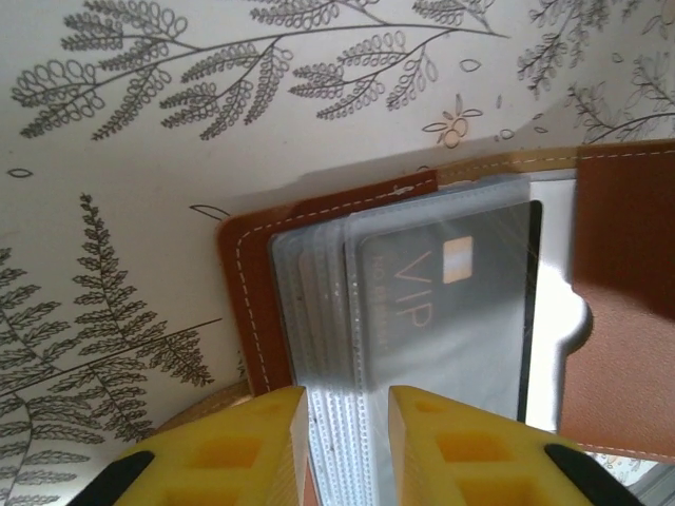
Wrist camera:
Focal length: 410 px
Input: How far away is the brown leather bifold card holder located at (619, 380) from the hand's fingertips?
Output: 89 mm
